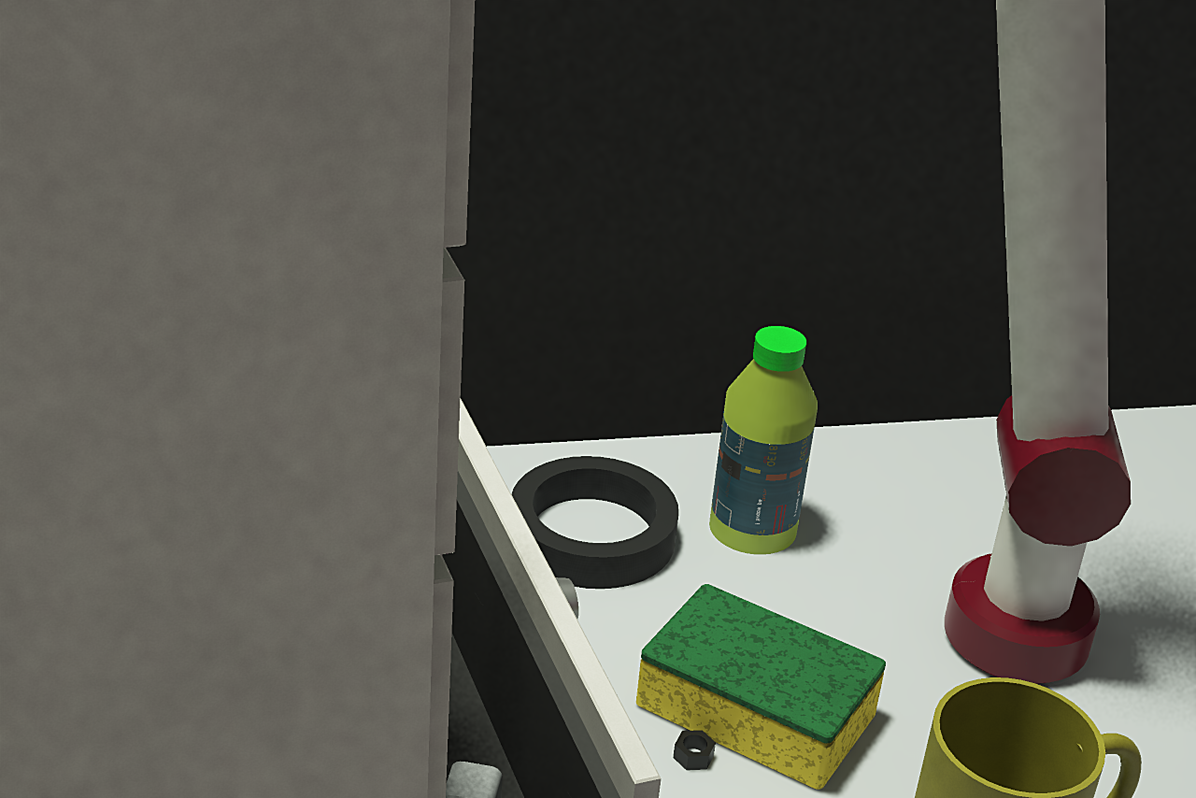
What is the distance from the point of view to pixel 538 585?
872 millimetres

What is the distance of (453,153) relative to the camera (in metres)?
0.573

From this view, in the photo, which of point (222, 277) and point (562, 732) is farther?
point (562, 732)

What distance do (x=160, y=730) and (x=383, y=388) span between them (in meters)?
0.156

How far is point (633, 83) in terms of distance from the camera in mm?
1258

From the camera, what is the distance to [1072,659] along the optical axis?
3.354 feet

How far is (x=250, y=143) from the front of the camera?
0.533 meters

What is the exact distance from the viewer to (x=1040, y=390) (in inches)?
37.16

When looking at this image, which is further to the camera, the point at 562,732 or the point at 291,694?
the point at 562,732

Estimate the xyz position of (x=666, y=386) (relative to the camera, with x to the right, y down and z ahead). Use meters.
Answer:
(0.054, -0.010, 1.407)

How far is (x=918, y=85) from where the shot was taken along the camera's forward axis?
51.39 inches

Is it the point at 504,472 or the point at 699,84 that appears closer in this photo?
the point at 504,472

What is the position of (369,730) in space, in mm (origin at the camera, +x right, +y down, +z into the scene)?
(-86, 125, 679)

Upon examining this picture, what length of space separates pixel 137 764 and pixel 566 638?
0.804 feet

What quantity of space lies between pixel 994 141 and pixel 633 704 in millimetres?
574

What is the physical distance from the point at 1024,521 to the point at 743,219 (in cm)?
43.3

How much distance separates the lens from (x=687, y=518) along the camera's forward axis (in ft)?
3.733
